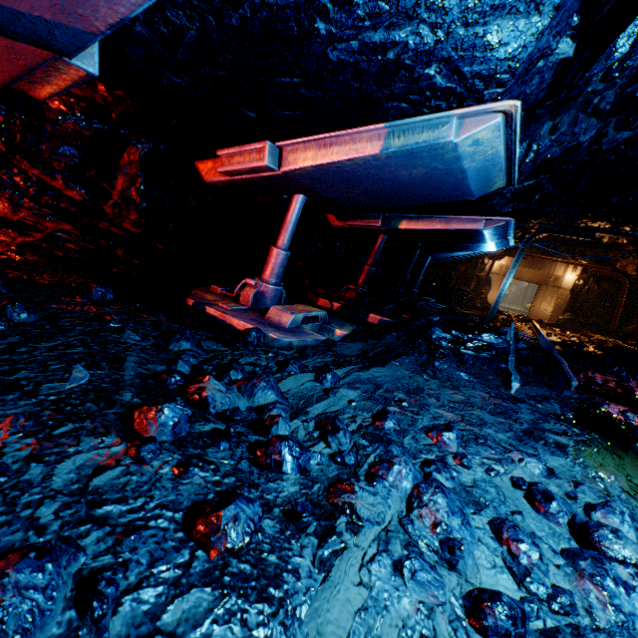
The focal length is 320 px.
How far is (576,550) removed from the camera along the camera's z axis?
155 cm

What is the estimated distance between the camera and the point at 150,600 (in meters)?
0.84

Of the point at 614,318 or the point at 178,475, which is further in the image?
the point at 614,318

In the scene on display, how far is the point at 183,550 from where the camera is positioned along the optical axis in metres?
0.99

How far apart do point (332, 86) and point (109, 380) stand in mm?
2354

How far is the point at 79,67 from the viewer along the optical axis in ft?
5.45

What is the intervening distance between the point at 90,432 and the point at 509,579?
1.87 metres

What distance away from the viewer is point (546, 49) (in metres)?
2.02

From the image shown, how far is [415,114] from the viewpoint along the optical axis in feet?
8.15

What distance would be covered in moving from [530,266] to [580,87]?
2035cm

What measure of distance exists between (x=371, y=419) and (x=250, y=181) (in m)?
2.71

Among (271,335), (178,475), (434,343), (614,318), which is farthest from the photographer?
(614,318)

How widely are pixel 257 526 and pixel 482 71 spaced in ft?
9.00

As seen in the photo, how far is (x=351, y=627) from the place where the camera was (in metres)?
0.98

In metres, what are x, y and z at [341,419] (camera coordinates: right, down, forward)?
(0.16, 0.70, 2.22)

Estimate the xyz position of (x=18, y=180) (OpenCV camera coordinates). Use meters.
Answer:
(-3.28, -1.50, 3.48)

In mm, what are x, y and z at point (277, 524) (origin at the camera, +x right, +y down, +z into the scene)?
(-159, 790, 1225)

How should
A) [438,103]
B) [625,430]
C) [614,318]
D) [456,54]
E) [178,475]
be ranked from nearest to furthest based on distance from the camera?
[178,475] → [456,54] → [438,103] → [625,430] → [614,318]

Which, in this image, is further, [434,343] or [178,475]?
[434,343]

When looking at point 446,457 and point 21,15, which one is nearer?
point 21,15

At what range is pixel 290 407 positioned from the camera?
2213 millimetres

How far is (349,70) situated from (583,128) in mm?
3155

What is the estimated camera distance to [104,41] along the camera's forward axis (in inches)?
71.4
